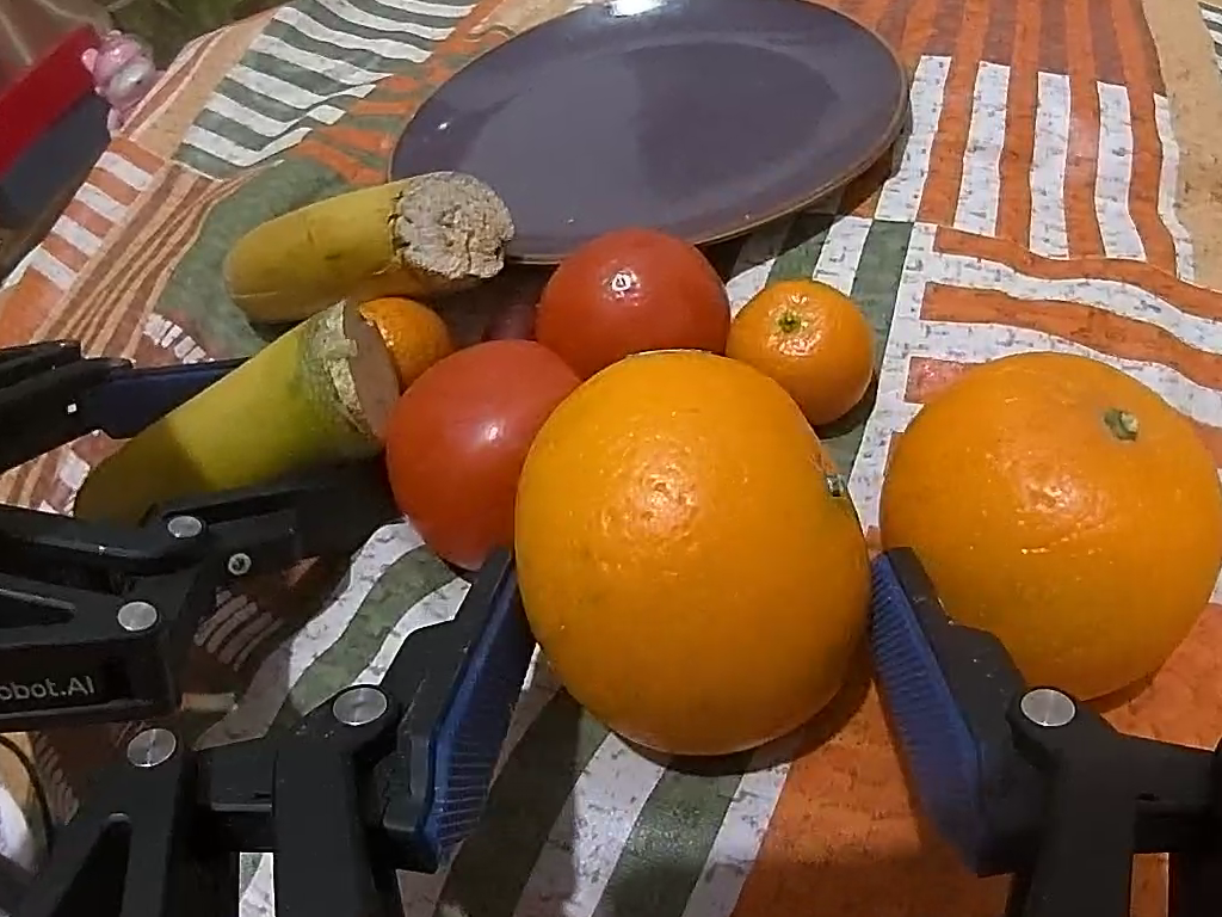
Would tapping the striped patchwork cloth near (1146,162) from the right move it closer to the middle of the image?

yes

If you had to point to where the striped patchwork cloth near (1146,162) isn't, would you point right or left of centre?

left

